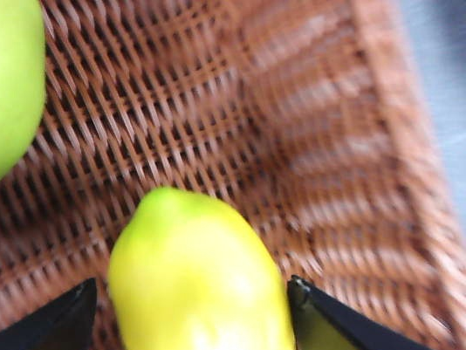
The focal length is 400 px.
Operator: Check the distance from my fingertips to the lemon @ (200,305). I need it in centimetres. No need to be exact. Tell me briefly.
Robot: Right now, the lemon @ (200,305) is 2 cm from the gripper tips.
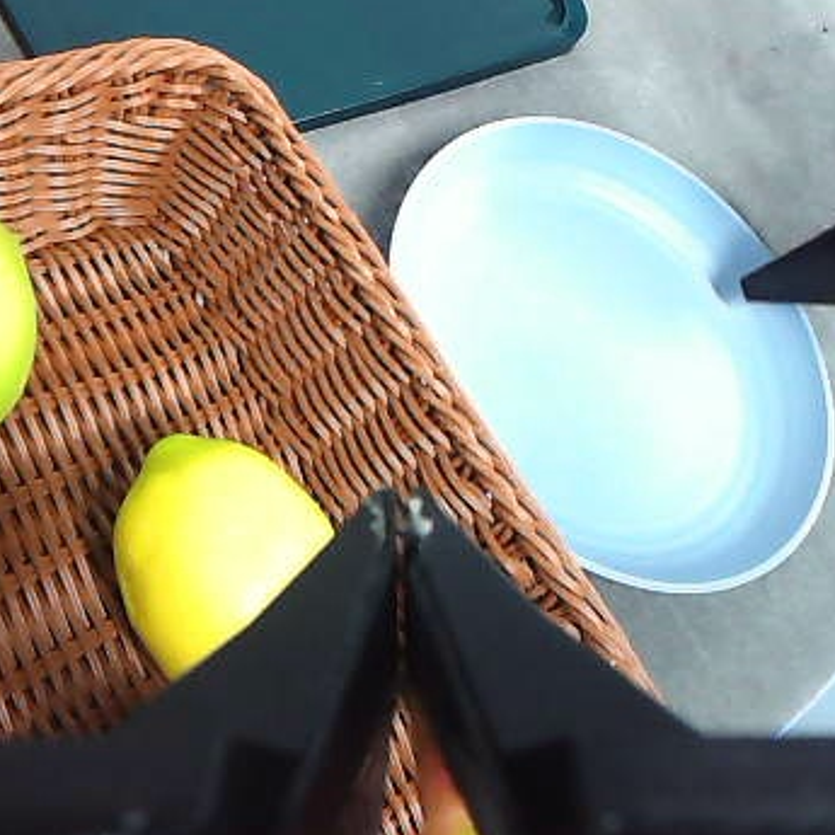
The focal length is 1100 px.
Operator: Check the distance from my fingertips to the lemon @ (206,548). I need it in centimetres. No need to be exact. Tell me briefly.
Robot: Right now, the lemon @ (206,548) is 15 cm from the gripper tips.
